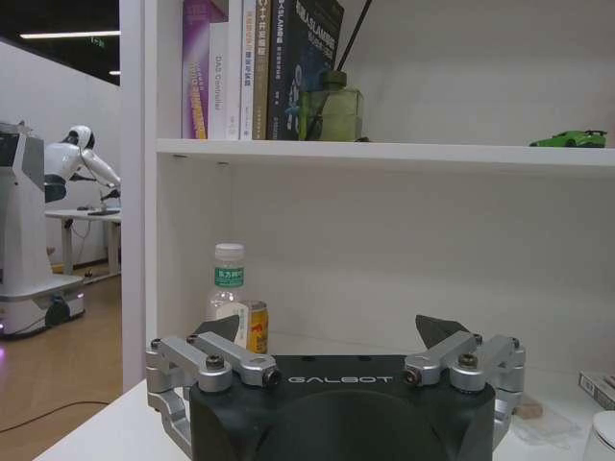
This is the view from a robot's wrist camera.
Could you estimate how much farther pixel column 119, row 327 is from the camera than pixel column 221, row 207?
199.6 centimeters
Could you estimate how much farther pixel column 135, row 88 is from the camera than pixel column 543, row 121?
17.2 centimeters
I'd like the distance from the camera to pixel column 547, row 318.
63.5 centimeters
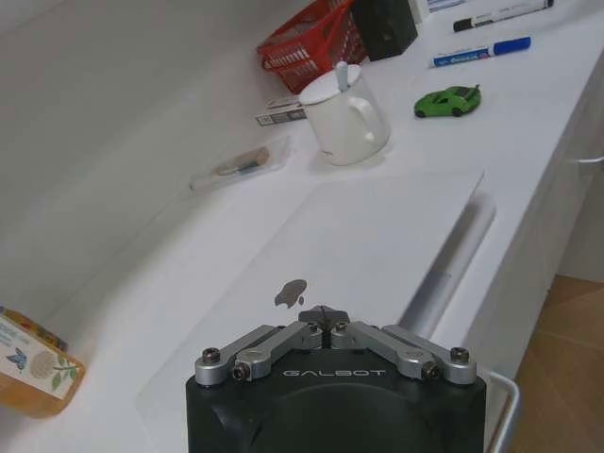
Could you estimate how much farther pixel column 157, row 282 is from the camera than pixel column 302, row 213?
6.9 centimeters
Could you estimate how much farther pixel column 523, row 29 is from the camera than pixel column 79, row 432?
16.1 centimeters
I'd like the distance from the camera to pixel column 346, row 209.
40.3 centimeters
